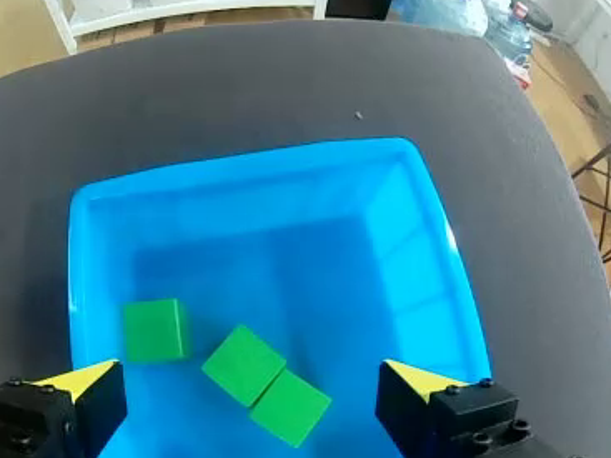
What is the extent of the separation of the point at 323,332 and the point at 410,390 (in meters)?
0.101

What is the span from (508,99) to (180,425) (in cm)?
39.8

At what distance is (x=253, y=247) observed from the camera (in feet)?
0.674

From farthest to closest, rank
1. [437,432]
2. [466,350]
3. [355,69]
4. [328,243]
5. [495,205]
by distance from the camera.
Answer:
1. [355,69]
2. [495,205]
3. [328,243]
4. [466,350]
5. [437,432]

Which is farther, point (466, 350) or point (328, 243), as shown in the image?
point (328, 243)

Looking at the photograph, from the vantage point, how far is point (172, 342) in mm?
163

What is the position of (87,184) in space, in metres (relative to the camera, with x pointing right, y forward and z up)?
(-0.153, 0.214, 0.034)

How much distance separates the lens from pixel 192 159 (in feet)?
0.755

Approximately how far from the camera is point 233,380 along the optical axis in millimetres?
147

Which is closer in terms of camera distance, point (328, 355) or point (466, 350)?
point (466, 350)

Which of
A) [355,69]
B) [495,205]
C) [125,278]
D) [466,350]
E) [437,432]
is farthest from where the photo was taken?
[355,69]

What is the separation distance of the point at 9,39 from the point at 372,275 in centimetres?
226.6

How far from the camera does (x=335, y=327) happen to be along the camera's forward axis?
19.6cm

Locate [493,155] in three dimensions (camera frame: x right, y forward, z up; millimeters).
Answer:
(164, 270, 64)

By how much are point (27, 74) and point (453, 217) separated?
41.3cm

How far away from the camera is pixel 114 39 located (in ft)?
3.865

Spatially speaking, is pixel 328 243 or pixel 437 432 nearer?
pixel 437 432

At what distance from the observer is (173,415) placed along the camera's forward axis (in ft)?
0.540

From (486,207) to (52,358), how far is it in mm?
323

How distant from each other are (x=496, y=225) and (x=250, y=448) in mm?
229

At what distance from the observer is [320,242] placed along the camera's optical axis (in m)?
0.212

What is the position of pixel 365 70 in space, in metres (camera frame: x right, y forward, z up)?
(0.055, 0.284, 0.138)

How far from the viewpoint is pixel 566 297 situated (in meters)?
0.231
